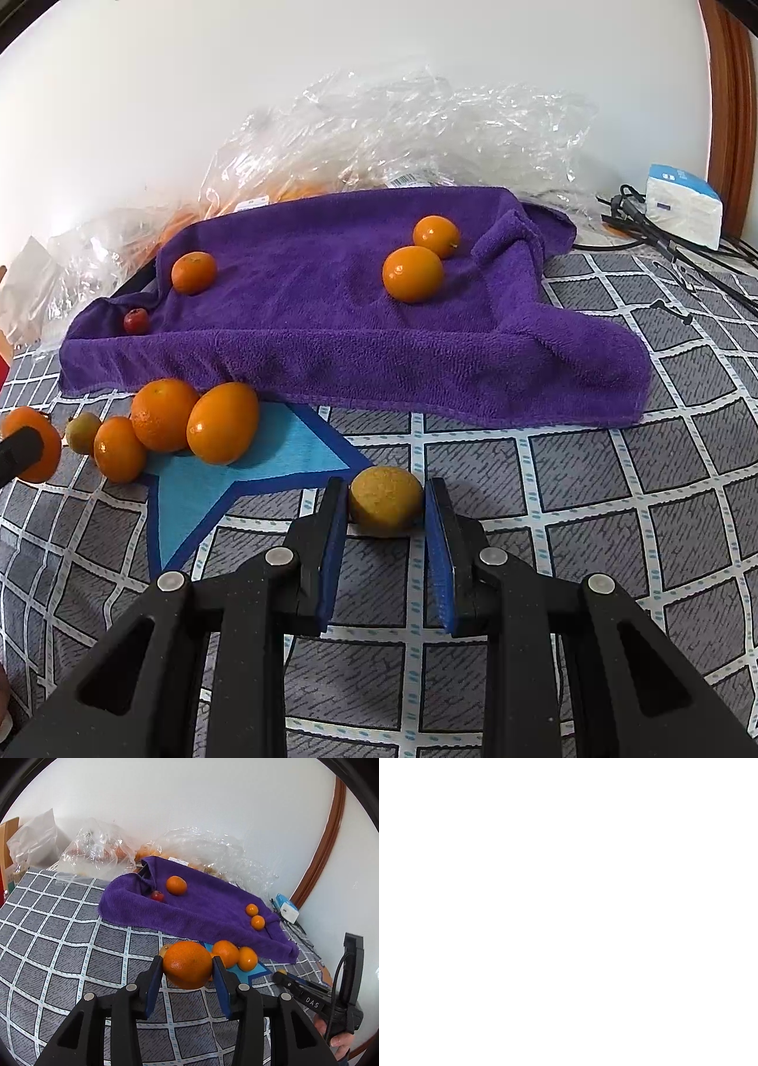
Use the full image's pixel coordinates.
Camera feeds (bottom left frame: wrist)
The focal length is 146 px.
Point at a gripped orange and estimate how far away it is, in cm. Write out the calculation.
Location: (187, 964)
Edge pixels: (162, 964), (212, 964)
Apparent size = 212 - 162 = 50 px
Physical size ≈ 3.8 cm
Distance from the camera = focal length × physical size / apparent size = 146 × 3.8 / 50 = 11.1 cm
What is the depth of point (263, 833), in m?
0.427
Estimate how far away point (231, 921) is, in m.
0.284
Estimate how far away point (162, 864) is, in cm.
33.2
